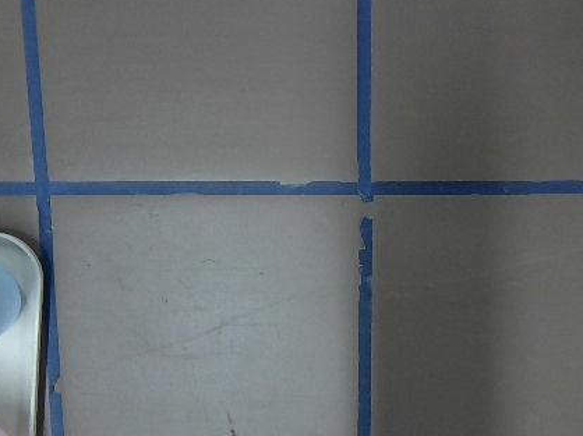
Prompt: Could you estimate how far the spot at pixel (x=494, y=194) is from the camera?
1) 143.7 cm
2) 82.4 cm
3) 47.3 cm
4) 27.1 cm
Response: 3) 47.3 cm

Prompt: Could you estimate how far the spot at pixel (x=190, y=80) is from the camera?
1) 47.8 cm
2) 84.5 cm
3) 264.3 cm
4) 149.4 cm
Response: 1) 47.8 cm

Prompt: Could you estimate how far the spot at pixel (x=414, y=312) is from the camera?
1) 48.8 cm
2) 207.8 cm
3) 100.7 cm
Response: 1) 48.8 cm

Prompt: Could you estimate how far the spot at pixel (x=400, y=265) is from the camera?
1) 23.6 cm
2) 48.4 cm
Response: 2) 48.4 cm

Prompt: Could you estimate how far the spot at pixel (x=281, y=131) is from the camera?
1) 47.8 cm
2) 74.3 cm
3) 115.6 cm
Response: 1) 47.8 cm

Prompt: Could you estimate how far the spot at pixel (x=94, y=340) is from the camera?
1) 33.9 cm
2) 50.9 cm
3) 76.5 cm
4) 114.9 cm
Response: 2) 50.9 cm

